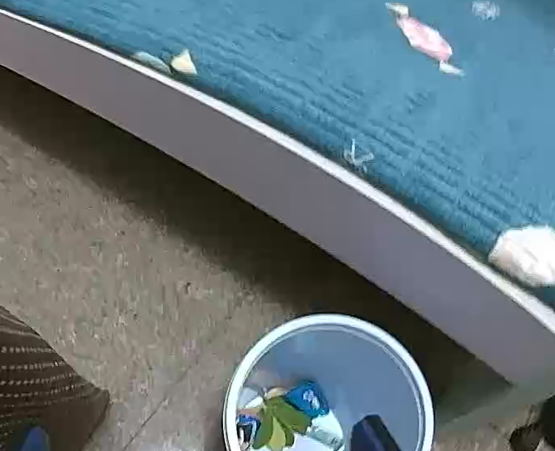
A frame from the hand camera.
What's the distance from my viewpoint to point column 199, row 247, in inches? Around 35.6 in.
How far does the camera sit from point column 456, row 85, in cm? Maybe 60.5 cm.
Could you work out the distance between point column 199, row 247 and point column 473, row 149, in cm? Straight line: 53.6 cm.
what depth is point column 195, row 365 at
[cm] Close to 78.8 cm.
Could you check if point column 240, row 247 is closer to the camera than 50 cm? nope
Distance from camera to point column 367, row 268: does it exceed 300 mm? yep
